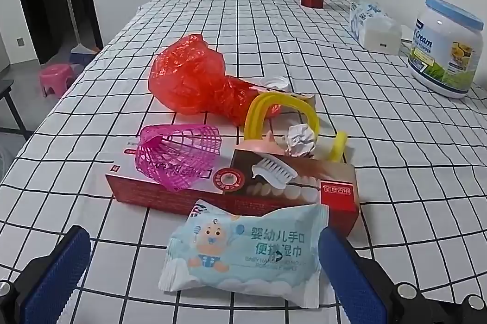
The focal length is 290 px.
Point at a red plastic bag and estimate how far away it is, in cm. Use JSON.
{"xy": [188, 77], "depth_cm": 29.9}
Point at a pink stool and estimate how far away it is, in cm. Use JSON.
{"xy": [54, 77], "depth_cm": 186.9}
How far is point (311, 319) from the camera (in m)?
0.166
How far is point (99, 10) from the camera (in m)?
2.194
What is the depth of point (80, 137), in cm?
33.4
